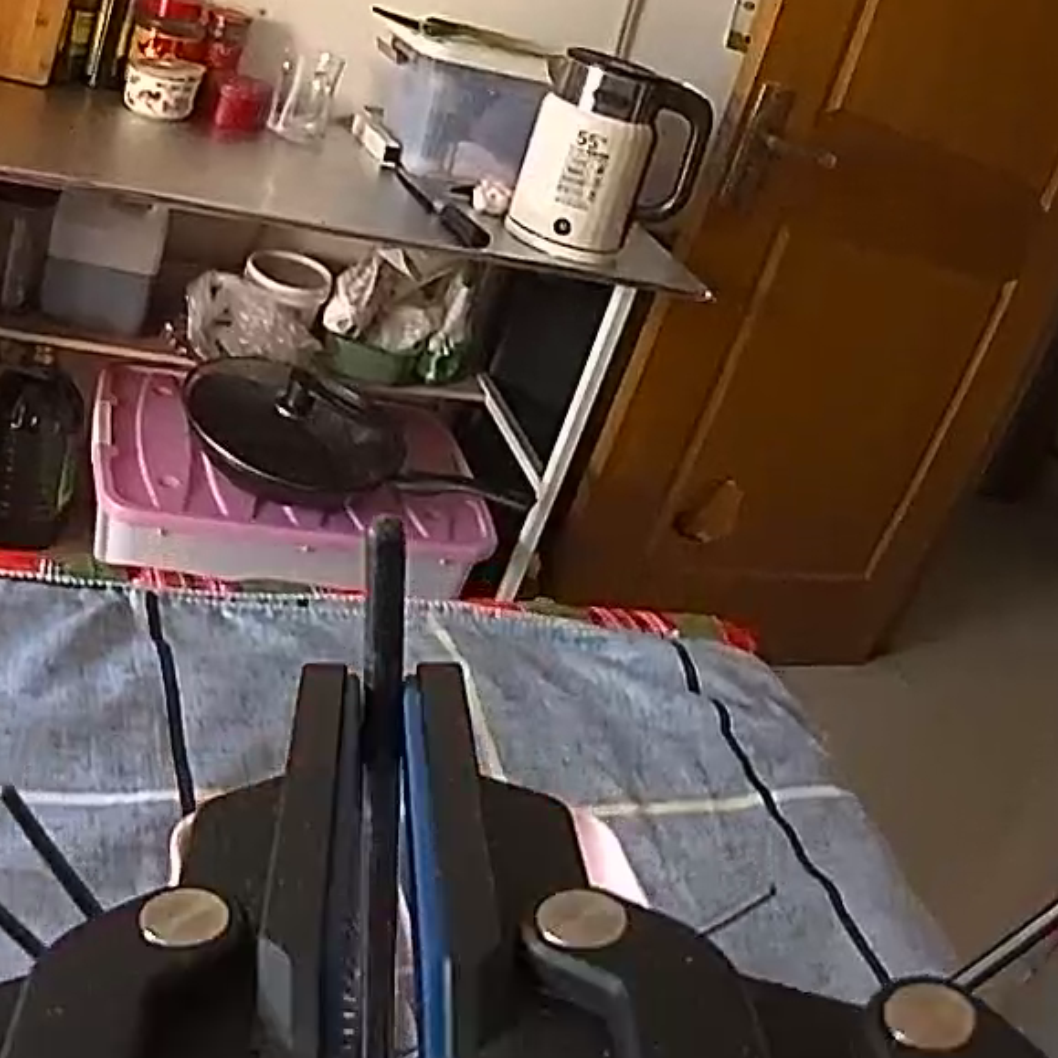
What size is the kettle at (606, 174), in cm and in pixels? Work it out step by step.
Real size ≈ 24.1 cm
Edge pixels: (579, 257), (642, 68)
Apparent size = √((642 - 579)² + (257 - 68)²) = 199 px
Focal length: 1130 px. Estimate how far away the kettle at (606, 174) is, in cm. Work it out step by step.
Depth = focal length × real size / apparent size = 1130 × 24.1 / 199 = 136.8 cm
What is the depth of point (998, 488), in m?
3.08
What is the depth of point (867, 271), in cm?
158.8
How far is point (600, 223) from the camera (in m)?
1.33
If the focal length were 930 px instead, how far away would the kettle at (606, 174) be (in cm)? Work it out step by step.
Depth = focal length × real size / apparent size = 930 × 24.1 / 199 = 112.6 cm
